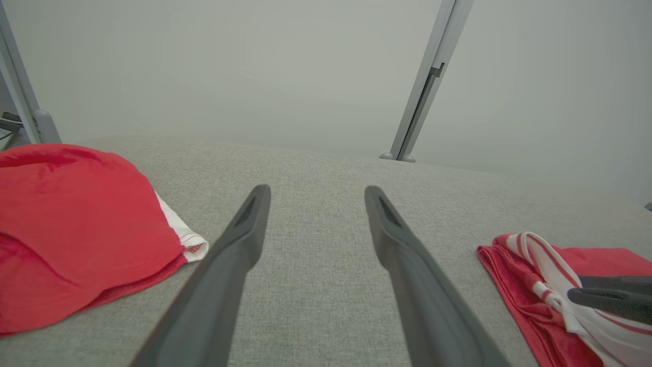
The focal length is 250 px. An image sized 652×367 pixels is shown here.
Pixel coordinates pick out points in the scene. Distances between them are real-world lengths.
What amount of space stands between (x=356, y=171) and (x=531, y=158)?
2.334ft

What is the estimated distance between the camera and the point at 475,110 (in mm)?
674

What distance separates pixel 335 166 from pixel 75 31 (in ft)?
2.263

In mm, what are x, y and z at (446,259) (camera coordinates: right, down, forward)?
(119, 81, 241)

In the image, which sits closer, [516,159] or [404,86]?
[404,86]

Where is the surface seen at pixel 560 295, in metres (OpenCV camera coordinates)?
(0.185, 0.094, 0.187)

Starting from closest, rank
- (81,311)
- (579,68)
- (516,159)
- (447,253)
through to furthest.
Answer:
(81,311), (447,253), (579,68), (516,159)

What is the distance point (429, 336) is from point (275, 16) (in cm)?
64.0

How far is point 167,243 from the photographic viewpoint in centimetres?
19.8

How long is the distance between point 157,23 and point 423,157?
0.758 m

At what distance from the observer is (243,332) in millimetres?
165

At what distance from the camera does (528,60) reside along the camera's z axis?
0.603 m

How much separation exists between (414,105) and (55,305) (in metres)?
0.716

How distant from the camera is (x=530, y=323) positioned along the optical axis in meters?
0.193

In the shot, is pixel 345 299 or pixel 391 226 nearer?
pixel 391 226

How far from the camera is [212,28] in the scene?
21.77 inches

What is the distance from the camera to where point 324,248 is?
9.06 inches

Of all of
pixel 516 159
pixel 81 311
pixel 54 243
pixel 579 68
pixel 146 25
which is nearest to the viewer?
pixel 81 311

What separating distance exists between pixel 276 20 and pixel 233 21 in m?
0.095

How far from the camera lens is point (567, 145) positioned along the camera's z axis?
2.403ft

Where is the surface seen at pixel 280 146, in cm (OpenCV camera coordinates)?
(-12.6, -8.6, 71.1)

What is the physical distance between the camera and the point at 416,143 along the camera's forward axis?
729mm

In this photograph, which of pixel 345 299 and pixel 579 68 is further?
pixel 579 68
